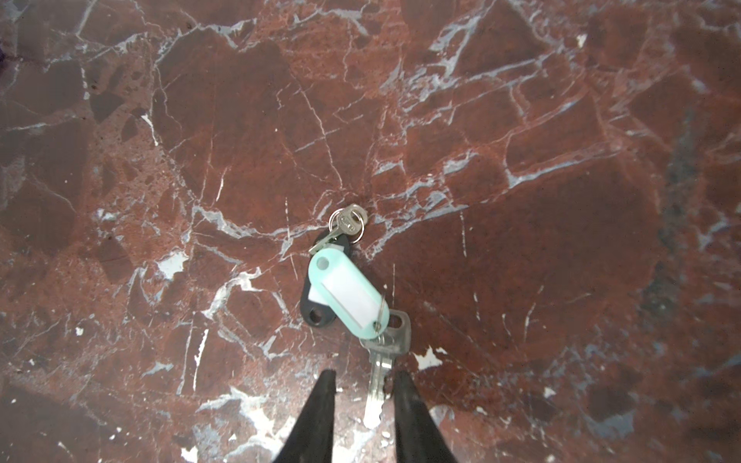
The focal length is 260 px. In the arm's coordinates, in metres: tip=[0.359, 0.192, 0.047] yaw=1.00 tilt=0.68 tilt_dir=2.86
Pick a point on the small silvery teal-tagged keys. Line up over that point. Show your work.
Small silvery teal-tagged keys: at (348, 299)
Where the gripper would land: (374, 356)
Offset right in the image ≈ -0.011 m
Offset up in the image ≈ 0.026 m
Image right, in the arm's axes = (cos(yaw), sin(yaw)) = (cos(1.00), sin(1.00)) = (0.540, 0.841)
Image up, in the arm's axes = (-sin(yaw), cos(yaw)) = (-0.841, 0.540)
Move = offset right × image right + offset up × image up = -0.011 × (0.540, 0.841) + 0.026 × (-0.841, 0.540) = (-0.028, 0.005) m
New position = tip + move = (0.359, 0.192) + (-0.028, 0.005) = (0.331, 0.197) m
Length of the move = √((-0.028)² + 0.005²) = 0.028 m
Lined up to begin with (within 0.02 m)? 0.028 ≥ 0.02, so no
